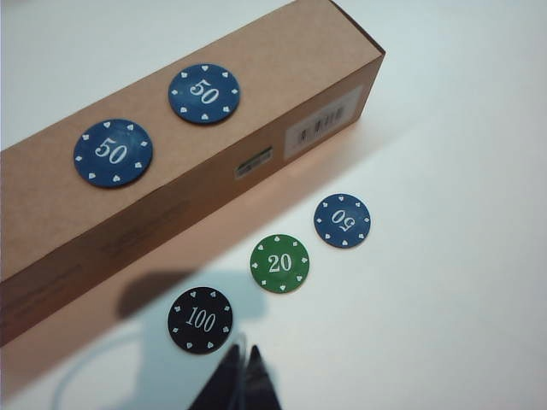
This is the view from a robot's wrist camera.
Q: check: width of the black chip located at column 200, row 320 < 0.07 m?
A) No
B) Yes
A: B
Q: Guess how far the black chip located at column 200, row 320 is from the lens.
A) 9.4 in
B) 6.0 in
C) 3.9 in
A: A
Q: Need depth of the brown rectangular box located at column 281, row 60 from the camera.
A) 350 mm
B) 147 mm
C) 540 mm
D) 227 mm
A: D
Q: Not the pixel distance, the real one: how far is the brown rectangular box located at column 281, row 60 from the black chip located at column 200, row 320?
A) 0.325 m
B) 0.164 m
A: B
